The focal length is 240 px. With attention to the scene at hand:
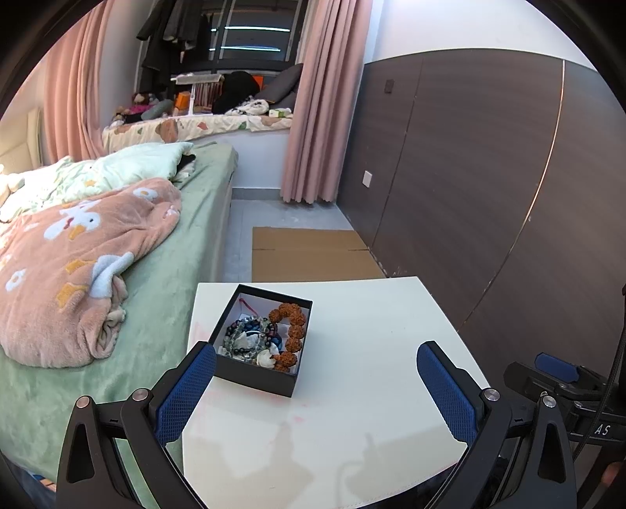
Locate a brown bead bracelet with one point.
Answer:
[291,329]

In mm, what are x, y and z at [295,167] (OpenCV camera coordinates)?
(-132, -699, 1499)

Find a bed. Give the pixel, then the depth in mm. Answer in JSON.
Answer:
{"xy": [164, 282], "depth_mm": 367}

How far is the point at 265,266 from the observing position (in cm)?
115.0

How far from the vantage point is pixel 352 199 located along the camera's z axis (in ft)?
5.224

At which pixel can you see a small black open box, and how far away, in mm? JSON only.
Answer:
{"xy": [261, 377], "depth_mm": 237}

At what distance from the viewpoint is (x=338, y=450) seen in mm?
212

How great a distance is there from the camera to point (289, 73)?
1.404 meters

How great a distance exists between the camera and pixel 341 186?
5.724 ft

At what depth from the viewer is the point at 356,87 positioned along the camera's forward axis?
1271mm

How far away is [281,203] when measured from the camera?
1.753 m

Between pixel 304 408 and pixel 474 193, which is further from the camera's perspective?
pixel 474 193

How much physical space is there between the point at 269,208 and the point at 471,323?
1.439m

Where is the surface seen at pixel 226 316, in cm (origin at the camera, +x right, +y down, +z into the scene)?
(-10.8, 5.4, 28.0)

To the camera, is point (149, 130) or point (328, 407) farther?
point (149, 130)

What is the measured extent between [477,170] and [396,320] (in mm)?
630

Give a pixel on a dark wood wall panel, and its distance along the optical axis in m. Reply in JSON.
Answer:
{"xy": [488, 177], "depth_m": 0.579}

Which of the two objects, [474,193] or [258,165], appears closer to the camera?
[474,193]

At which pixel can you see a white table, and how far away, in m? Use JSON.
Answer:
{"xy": [371, 352], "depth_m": 0.330}

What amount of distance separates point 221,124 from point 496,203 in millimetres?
1611

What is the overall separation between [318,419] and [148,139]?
1856 millimetres

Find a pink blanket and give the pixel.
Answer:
(78, 265)

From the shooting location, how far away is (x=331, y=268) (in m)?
1.217
